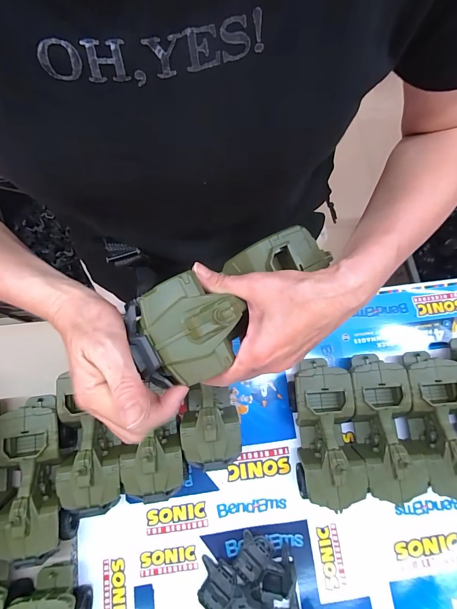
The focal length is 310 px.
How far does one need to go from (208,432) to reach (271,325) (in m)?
0.23

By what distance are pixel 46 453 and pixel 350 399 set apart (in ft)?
1.33

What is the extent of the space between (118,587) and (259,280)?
18.48 inches

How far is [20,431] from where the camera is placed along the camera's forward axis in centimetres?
40.7

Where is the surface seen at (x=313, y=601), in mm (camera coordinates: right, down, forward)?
(116, 406, 430)

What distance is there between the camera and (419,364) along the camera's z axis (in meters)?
0.44

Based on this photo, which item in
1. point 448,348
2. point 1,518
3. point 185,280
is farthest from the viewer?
point 448,348

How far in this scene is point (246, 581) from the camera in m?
0.41

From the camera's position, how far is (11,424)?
0.40 meters

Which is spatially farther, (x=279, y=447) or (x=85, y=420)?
(x=279, y=447)

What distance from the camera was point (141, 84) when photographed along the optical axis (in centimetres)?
14.6

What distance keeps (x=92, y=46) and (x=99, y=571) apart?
566mm

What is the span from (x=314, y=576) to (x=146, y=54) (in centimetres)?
58.4

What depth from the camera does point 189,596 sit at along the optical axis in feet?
1.37

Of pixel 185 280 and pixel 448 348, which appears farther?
pixel 448 348

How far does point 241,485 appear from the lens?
1.503ft

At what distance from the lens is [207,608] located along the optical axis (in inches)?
15.85

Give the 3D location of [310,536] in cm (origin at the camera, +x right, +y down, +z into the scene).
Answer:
(11.6, 32.5, 44.2)

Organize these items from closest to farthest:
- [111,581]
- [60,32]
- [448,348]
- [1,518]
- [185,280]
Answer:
[60,32]
[185,280]
[1,518]
[111,581]
[448,348]

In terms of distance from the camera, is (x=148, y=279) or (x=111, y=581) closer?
(x=148, y=279)

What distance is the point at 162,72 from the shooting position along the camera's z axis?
0.471ft

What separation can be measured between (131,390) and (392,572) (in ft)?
1.60

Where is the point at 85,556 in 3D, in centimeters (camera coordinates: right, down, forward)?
(-19.5, 34.3, 42.9)
